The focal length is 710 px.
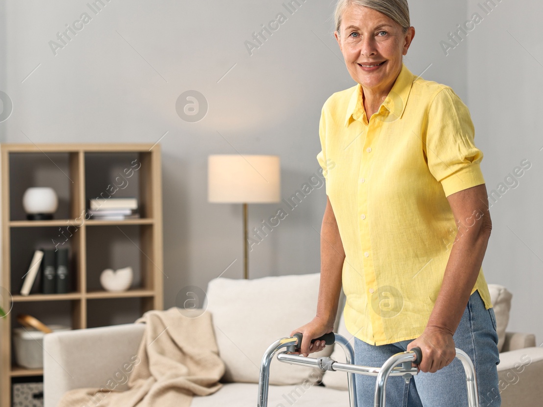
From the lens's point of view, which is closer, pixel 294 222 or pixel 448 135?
pixel 448 135

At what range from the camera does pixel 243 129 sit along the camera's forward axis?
161 inches

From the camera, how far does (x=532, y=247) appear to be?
373 cm

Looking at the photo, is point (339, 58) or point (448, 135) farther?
point (339, 58)

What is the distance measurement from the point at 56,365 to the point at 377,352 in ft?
5.74

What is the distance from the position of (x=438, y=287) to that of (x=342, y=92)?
1.53 feet

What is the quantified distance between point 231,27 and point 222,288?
5.48 ft

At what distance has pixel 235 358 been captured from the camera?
2906 mm

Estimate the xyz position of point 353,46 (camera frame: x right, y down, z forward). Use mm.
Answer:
(147, -281, 1260)

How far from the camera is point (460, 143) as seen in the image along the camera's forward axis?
117 centimetres

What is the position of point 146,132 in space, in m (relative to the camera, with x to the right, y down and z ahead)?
(-0.69, -0.39, 3.93)

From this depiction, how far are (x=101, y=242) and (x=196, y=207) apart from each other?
56 cm

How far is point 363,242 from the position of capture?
1.29 m

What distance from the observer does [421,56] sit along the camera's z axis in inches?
173

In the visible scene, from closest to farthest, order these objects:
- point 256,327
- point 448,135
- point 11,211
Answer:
point 448,135 < point 256,327 < point 11,211

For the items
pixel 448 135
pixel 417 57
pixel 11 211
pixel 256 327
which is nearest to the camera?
pixel 448 135

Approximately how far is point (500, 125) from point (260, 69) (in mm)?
1427

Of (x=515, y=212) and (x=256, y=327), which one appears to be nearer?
(x=256, y=327)

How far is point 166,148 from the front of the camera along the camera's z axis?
13.0 ft

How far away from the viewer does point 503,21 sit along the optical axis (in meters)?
3.96

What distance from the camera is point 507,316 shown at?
2597 mm

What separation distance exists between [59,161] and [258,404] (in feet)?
9.03

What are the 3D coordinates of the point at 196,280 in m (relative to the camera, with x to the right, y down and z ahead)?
(-0.42, 0.43, 4.00)
